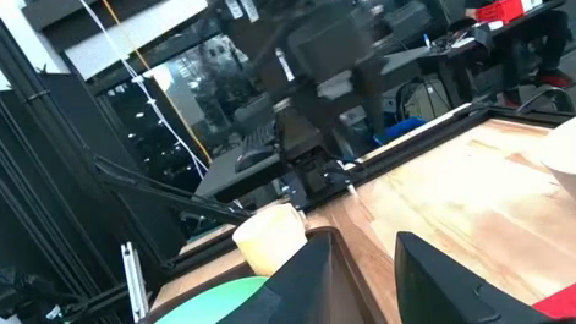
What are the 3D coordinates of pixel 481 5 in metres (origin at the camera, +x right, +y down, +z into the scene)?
(1.386, -1.123, 2.753)

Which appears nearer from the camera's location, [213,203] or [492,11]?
[213,203]

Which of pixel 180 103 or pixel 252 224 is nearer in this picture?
pixel 252 224

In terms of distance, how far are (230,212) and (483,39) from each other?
241.8cm

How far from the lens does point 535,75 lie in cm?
299.6

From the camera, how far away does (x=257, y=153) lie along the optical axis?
121.9cm

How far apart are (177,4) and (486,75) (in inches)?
104.51

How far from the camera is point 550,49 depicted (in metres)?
2.87

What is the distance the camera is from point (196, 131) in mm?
3682

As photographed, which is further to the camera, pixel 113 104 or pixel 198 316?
pixel 113 104

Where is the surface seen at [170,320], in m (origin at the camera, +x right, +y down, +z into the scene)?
(-0.149, 0.204, 0.510)

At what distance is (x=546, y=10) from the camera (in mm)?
2598

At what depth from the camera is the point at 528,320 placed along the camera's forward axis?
0.180 ft

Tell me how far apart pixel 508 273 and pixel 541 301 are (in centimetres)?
5.6

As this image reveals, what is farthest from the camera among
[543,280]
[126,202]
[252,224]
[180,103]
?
[180,103]

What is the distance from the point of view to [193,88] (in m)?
3.64

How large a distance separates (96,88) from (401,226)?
368.4cm

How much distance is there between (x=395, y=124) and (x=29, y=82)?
308.9 centimetres

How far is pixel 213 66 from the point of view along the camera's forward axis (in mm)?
3616

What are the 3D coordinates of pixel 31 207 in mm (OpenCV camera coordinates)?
(-1601, 288, 2599)

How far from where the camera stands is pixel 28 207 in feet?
8.53

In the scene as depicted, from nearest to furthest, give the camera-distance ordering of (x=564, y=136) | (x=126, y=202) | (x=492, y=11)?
1. (x=564, y=136)
2. (x=126, y=202)
3. (x=492, y=11)

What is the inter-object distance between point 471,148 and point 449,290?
707 mm
